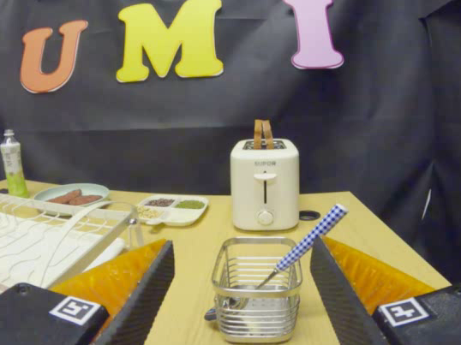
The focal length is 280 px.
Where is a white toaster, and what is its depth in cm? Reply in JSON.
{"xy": [264, 169], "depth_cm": 44.8}
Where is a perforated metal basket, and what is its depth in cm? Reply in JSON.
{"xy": [257, 312], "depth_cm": 19.0}
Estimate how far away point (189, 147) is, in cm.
78.8
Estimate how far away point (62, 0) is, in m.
0.743
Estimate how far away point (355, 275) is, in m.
0.103
